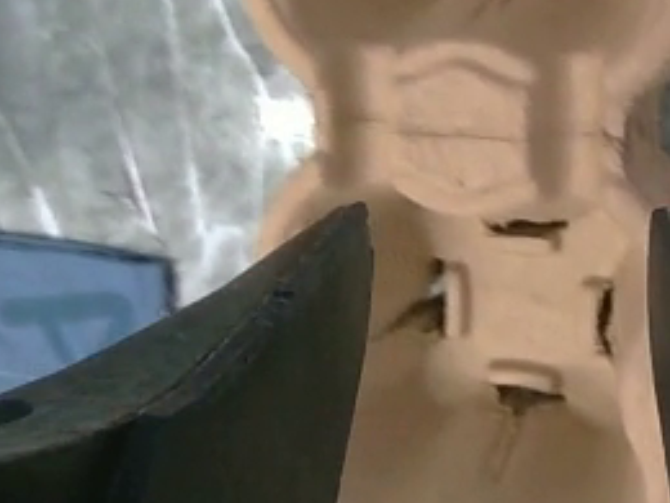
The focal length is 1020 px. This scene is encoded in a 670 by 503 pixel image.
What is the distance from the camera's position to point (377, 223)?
0.246m

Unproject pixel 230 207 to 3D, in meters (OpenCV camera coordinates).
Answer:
(-0.031, -0.014, 0.328)

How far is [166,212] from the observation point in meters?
0.340

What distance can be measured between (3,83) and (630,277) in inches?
8.97

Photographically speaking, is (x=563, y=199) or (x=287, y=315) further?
(x=563, y=199)

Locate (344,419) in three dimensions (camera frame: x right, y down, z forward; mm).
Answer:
(2, 21, 137)

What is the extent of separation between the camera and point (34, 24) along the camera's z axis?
1.128 feet

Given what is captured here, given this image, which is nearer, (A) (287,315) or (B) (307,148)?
(A) (287,315)

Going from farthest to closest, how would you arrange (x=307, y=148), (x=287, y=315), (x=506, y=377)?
(x=307, y=148) → (x=506, y=377) → (x=287, y=315)

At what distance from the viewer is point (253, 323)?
104 millimetres

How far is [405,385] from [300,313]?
0.161m

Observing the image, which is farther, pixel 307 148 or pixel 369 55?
pixel 307 148

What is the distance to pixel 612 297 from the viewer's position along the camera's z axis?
0.244m

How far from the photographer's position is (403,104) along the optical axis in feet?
0.701

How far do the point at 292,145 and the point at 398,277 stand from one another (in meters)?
0.071

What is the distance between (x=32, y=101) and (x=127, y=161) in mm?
41

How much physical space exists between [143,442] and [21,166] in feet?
1.002

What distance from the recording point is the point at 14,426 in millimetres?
80

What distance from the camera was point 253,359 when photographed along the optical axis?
0.318 feet

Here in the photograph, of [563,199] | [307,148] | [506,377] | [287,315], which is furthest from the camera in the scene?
[307,148]

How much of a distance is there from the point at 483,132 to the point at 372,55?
0.109 ft

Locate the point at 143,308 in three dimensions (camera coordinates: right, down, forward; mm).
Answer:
(-60, 17, 350)

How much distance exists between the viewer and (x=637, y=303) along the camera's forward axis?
215 millimetres
